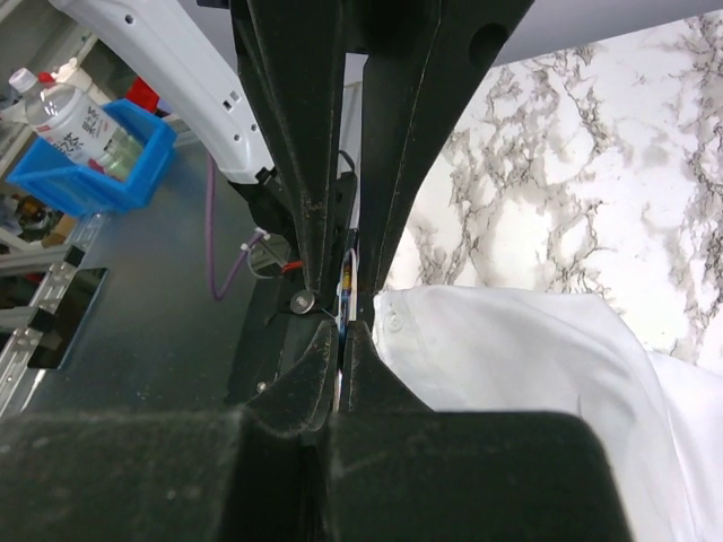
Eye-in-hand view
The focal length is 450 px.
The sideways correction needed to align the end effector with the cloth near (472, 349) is 7.1 cm to the right.
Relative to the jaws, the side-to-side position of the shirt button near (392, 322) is 2.3 cm to the right.
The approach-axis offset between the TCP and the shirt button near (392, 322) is 6.9 cm.
